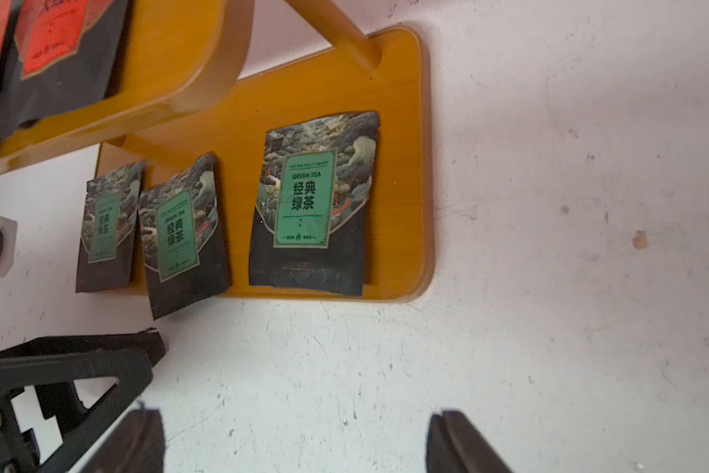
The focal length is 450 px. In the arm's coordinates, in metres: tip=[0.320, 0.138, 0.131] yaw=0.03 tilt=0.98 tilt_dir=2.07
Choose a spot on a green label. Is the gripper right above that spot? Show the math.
Green label: pixel (304, 213)
Spot straight below the gripper: (467, 405)
Error right in the picture ≈ -0.071 m
Error up in the picture ≈ 0.086 m
Picture right, in the arm's axes = (cos(yaw), sin(yaw)) = (cos(0.03), sin(0.03)) = (1.000, 0.030)
Picture up, in the arm's axes = (-sin(yaw), cos(yaw)) = (-0.030, 1.000)
Move = error right × picture right + error up × picture up = -0.071 × (1.000, 0.030) + 0.086 × (-0.030, 1.000) = (-0.074, 0.084) m
Target = tip + move = (0.320, 0.138) + (-0.074, 0.084) = (0.246, 0.222) m
Distance to move = √((-0.074)² + 0.084²) = 0.112 m
Lined up (within 0.02 m)? 0.112 ≥ 0.02, so no
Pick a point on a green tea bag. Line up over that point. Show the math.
Green tea bag: pixel (183, 238)
Spot straight below the gripper: (467, 405)
Error right in the picture ≈ -0.166 m
Error up in the picture ≈ 0.087 m
Picture right, in the arm's axes = (cos(yaw), sin(yaw)) = (cos(0.03), sin(0.03)) = (1.000, 0.030)
Picture up, in the arm's axes = (-sin(yaw), cos(yaw)) = (-0.030, 1.000)
Move = error right × picture right + error up × picture up = -0.166 × (1.000, 0.030) + 0.087 × (-0.030, 1.000) = (-0.169, 0.082) m
Target = tip + move = (0.320, 0.138) + (-0.169, 0.082) = (0.151, 0.220) m
Distance to move = √((-0.169)² + 0.082²) = 0.188 m
Lined up before the move (within 0.02 m)? 0.188 ≥ 0.02, so no
